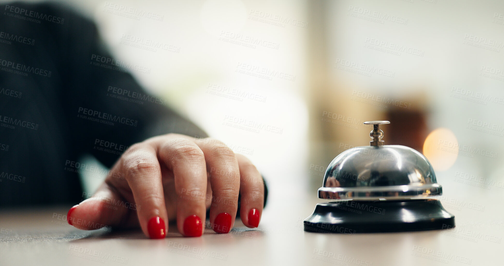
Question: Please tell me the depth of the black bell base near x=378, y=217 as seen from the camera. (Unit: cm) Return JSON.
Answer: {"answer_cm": 27.7}

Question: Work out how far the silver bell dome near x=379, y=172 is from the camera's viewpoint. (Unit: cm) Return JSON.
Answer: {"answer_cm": 27.8}

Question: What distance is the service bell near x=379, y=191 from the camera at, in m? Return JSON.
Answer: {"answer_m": 0.275}

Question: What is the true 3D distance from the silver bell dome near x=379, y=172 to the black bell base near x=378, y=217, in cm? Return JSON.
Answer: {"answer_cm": 2.5}

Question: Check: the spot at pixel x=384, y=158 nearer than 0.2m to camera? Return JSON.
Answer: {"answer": false}

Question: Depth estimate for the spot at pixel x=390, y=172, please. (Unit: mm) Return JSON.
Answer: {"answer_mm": 278}

